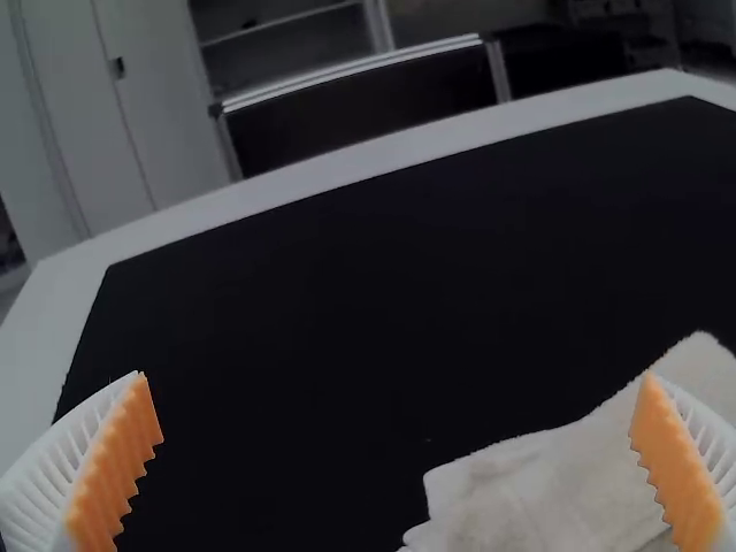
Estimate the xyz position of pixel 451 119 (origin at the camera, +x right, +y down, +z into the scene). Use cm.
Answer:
(9.2, -30.9, 112.8)

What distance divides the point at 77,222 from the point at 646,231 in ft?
11.966

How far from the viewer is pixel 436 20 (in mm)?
3942

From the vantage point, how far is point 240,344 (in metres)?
0.552

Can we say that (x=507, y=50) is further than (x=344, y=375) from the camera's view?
Yes

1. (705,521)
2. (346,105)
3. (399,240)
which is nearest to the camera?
(705,521)

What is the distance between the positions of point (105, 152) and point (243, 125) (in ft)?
7.190

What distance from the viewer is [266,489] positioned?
1.254 feet

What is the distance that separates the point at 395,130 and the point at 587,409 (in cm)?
142.0

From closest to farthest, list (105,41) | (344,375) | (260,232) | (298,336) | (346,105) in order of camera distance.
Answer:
(344,375)
(298,336)
(260,232)
(346,105)
(105,41)

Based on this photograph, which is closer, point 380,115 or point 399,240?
point 399,240

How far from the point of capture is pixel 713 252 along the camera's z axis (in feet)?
1.671

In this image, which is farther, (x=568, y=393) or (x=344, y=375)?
(x=344, y=375)

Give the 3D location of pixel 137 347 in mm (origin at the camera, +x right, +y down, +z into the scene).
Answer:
(-268, 61, 591)

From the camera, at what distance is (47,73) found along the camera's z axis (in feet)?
9.795

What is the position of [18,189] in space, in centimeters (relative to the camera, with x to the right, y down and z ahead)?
(-217.8, -55.9, 293.4)

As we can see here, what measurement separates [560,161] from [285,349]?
44.8 centimetres

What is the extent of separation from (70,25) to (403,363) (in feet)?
11.414

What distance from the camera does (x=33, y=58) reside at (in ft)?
9.568

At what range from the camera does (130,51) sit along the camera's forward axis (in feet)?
10.062

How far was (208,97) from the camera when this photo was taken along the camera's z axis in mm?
3270

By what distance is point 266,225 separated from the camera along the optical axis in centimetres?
81.1

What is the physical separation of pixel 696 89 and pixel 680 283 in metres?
0.734
